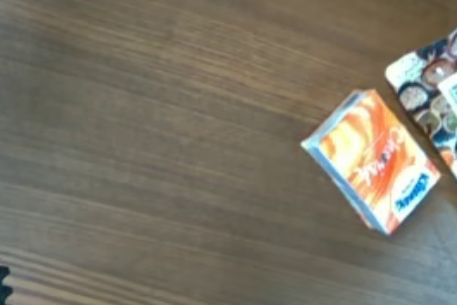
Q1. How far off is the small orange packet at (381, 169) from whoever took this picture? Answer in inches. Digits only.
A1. 12.9

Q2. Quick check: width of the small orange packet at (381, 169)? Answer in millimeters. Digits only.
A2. 53

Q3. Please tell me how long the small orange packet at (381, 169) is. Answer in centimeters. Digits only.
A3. 7.5

